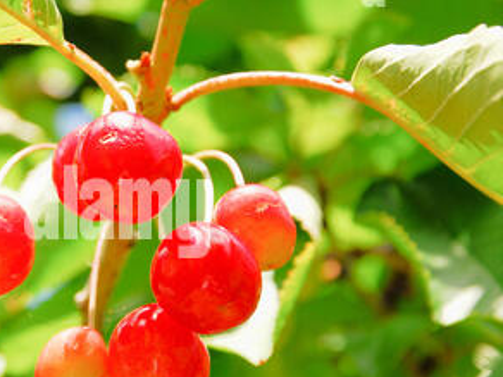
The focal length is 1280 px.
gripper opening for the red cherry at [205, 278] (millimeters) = 20
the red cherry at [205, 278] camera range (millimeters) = 227
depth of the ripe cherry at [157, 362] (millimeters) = 234
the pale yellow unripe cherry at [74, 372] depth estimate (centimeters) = 24.4
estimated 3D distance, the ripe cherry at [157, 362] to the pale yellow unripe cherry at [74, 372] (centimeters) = 1.9
